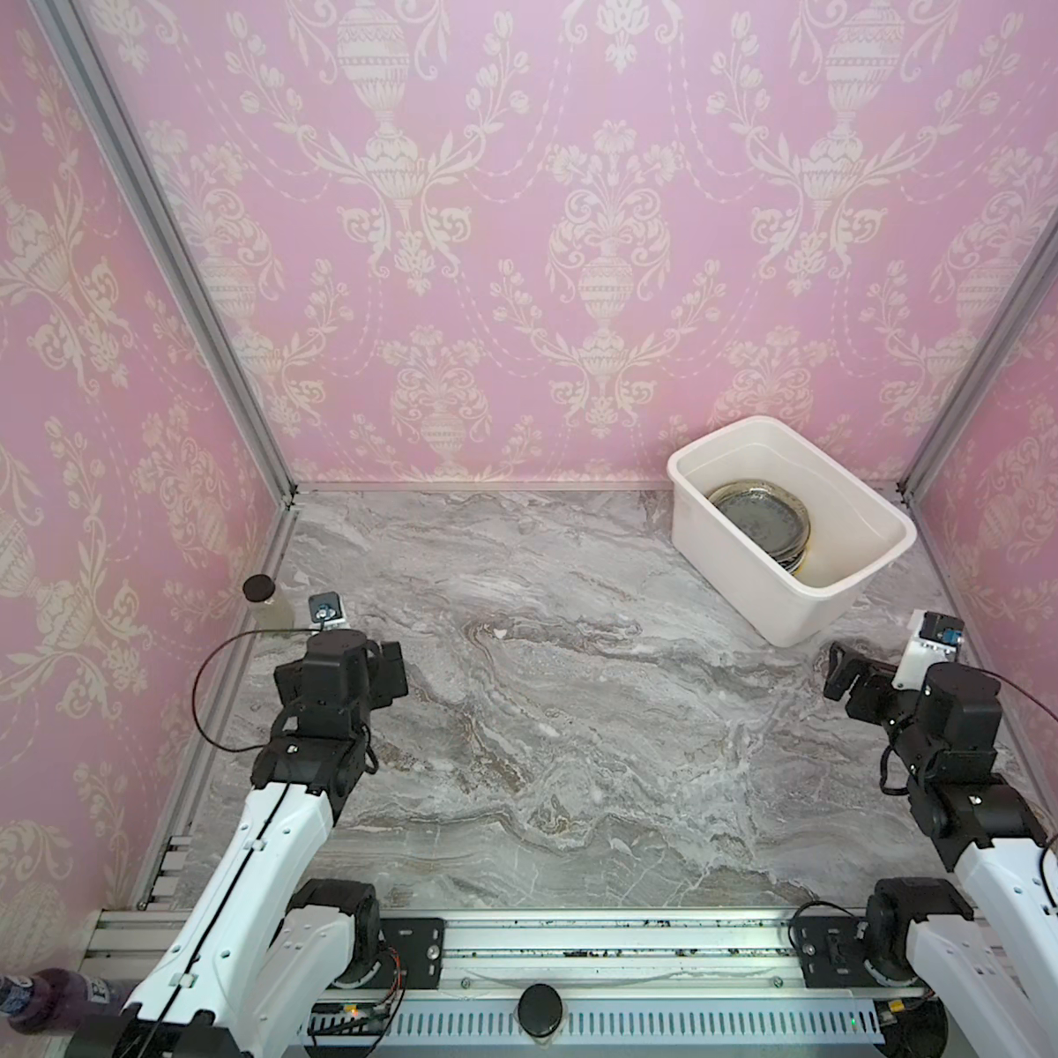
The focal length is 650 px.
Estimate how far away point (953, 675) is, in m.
0.623
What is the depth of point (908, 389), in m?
1.110
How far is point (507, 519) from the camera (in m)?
1.192
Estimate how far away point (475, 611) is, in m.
1.068
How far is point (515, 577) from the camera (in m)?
1.104
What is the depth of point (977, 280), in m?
0.955
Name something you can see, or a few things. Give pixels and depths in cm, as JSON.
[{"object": "clear glass oval plate", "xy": [779, 523], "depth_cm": 111.5}, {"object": "white plastic bin", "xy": [853, 526], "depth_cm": 101.1}]
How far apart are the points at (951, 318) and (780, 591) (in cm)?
52.3
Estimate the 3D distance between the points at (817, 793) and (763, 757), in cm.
8.1
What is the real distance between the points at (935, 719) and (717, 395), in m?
0.663
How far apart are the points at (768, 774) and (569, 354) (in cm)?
69.5
